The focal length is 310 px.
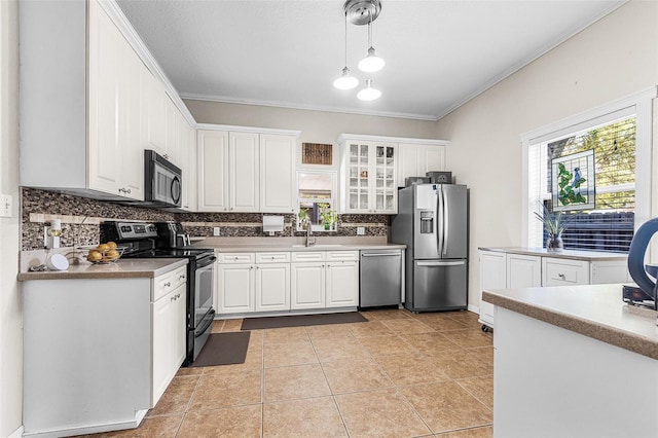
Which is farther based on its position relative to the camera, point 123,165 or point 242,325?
point 242,325

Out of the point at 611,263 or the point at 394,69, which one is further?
the point at 394,69

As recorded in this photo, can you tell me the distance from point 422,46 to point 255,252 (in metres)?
2.93

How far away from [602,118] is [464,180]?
1.93 m

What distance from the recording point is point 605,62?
2611 millimetres

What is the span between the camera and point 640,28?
236 cm

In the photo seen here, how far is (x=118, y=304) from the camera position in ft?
6.02

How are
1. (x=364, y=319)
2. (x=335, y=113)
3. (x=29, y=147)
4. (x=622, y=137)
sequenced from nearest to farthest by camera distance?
(x=29, y=147)
(x=622, y=137)
(x=364, y=319)
(x=335, y=113)

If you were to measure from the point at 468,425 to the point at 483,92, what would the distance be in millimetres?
3804

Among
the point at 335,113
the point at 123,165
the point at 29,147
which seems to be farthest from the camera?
the point at 335,113

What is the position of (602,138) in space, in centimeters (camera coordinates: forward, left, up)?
(271, -236, 69)

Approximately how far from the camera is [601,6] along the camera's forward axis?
2537 millimetres

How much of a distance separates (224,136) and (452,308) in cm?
386

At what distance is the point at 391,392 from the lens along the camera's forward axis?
224 centimetres

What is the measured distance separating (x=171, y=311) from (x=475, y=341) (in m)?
2.83

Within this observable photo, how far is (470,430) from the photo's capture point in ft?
6.02

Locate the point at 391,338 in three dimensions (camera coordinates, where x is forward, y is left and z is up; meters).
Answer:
(3.27, -0.65, -1.24)

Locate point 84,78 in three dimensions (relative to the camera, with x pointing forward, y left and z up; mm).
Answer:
(1755, 1363, 783)

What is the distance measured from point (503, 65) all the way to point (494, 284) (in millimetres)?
2416

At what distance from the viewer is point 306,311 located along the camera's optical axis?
13.6 feet

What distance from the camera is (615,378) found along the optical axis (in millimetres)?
746

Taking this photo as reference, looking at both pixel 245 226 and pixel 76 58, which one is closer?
pixel 76 58

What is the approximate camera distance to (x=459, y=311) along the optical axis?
170 inches
